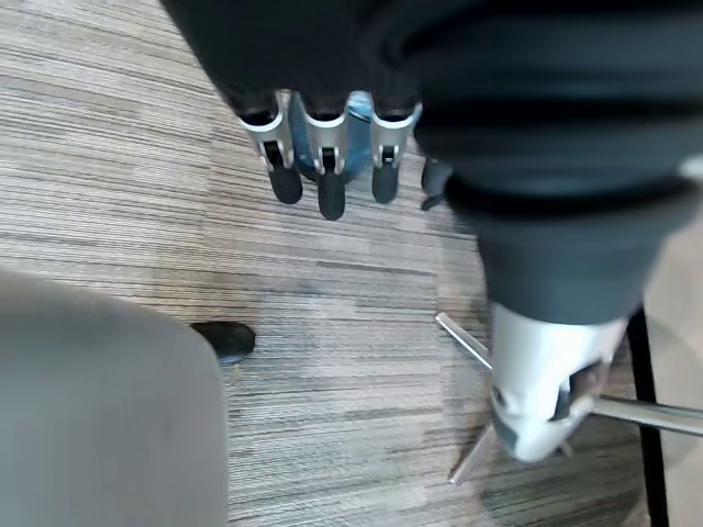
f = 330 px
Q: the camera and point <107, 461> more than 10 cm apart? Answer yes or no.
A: yes
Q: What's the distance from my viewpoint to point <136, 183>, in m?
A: Depth: 0.514 m.
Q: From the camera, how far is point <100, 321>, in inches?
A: It's about 6.5 in away.
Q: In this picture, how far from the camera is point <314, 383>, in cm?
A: 56.8 cm, roughly.
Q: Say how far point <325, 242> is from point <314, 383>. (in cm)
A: Best guess: 25.3 cm.
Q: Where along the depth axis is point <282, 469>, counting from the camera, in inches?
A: Somewhere near 20.8 in.
